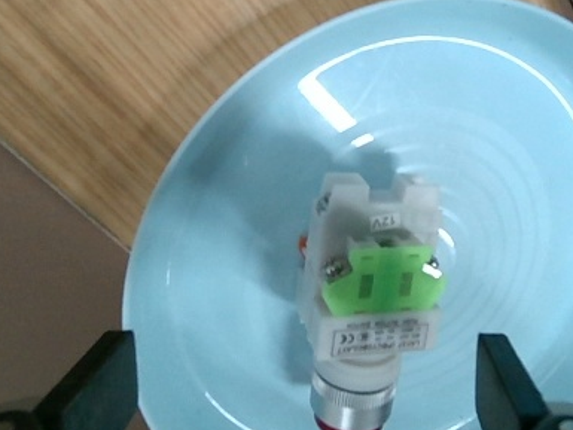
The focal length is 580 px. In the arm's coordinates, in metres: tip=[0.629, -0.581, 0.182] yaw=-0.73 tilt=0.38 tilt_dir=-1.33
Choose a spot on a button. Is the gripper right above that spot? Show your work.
Button: at (375, 298)
Spot straight below the gripper: (286, 318)
Error right in the picture ≈ 0.019 m
Error up in the picture ≈ 0.021 m
Picture right, in the arm's axes = (cos(yaw), sin(yaw)) = (cos(-0.73), sin(-0.73)) = (0.745, -0.667)
Picture up, in the arm's axes = (-sin(yaw), cos(yaw)) = (0.667, 0.745)
Move = error right * picture right + error up * picture up = 0.019 * (0.745, -0.667) + 0.021 * (0.667, 0.745) = (0.028, 0.003) m
New position = tip + move = (0.629, -0.581) + (0.028, 0.003) = (0.657, -0.578) m
Length of the move = sqrt(0.028^2 + 0.003^2) = 0.028 m
Lined up (within 0.02 m)? 0.028 >= 0.02, so no
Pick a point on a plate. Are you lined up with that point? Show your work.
Plate: at (532, 156)
Spot straight below the gripper: (286, 318)
Error right in the picture ≈ 0.087 m
Error up in the picture ≈ 0.045 m
Picture right, in the arm's axes = (cos(yaw), sin(yaw)) = (cos(-0.73), sin(-0.73)) = (0.745, -0.667)
Picture up, in the arm's axes = (-sin(yaw), cos(yaw)) = (0.667, 0.745)
Move = error right * picture right + error up * picture up = 0.087 * (0.745, -0.667) + 0.045 * (0.667, 0.745) = (0.095, -0.025) m
New position = tip + move = (0.629, -0.581) + (0.095, -0.025) = (0.724, -0.606) m
Length of the move = sqrt(0.095^2 + (-0.025)^2) = 0.098 m
Lined up (within 0.02 m)? 0.098 >= 0.02, so no
